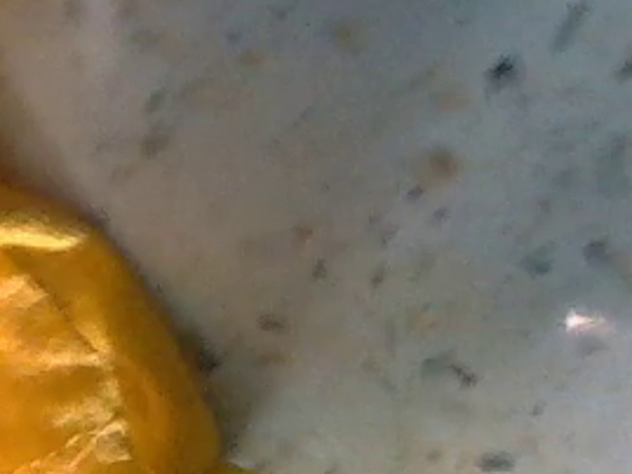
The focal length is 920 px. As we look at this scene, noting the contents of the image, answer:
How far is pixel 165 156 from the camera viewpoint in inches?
2.91

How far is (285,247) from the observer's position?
0.252 feet

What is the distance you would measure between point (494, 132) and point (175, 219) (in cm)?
2.7

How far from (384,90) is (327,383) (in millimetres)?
29

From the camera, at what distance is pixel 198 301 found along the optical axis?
8.1 centimetres

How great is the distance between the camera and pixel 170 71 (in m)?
0.070

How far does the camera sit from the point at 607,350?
7.8cm

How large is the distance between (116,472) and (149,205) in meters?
0.028

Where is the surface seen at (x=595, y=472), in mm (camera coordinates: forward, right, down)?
(85, 23, 20)

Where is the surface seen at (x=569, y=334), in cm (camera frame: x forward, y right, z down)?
(7.8, 2.0, 0.8)

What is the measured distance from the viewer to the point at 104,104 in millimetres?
72

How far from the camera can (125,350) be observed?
83 mm

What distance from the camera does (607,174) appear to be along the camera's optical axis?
0.070 meters

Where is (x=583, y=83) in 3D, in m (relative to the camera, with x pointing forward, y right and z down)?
(0.066, 0.018, -0.011)

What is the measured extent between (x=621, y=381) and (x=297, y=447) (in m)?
0.029

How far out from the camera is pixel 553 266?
0.245 ft

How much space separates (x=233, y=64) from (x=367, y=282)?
21 mm
